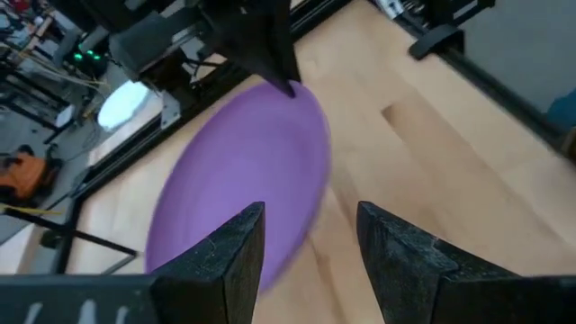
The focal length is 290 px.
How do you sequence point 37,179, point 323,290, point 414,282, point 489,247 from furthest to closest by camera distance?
1. point 37,179
2. point 323,290
3. point 489,247
4. point 414,282

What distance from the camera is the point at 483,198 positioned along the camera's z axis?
24.7 centimetres

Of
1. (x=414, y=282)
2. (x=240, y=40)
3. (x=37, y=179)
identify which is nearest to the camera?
(x=414, y=282)

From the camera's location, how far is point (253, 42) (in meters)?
0.201

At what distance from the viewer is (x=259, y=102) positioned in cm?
25.4

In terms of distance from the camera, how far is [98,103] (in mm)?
3681

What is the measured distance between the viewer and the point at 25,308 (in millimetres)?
37

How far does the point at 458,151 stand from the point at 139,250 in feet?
1.535

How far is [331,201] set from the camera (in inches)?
12.79

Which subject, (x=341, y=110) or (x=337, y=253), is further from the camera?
(x=341, y=110)

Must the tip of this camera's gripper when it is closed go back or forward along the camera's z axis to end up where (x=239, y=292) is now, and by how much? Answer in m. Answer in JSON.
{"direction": "back", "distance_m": 0.041}

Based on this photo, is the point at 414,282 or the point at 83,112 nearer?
the point at 414,282

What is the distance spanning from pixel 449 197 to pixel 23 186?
163.27 inches

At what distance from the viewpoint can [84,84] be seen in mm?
3820

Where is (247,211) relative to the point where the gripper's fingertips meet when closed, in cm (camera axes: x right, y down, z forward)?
(-2.4, -0.4, -1.5)

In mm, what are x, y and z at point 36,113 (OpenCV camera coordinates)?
(-3368, -680, 3827)

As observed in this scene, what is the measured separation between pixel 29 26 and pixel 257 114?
16.982 ft

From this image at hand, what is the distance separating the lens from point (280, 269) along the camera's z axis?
15.6 cm

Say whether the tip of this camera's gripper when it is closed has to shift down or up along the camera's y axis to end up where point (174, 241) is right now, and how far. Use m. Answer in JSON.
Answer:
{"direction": "down", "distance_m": 0.044}

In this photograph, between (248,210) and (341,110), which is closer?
(248,210)

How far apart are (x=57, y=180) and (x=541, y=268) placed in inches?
164.99

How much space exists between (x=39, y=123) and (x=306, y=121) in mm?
5004

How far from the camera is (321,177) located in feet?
0.549

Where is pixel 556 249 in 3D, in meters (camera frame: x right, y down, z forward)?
(0.192, 0.061, 0.208)

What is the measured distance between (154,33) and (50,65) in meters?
5.062

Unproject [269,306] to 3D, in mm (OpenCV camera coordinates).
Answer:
(-22, 148, 303)

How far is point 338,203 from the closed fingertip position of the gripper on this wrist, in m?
0.215
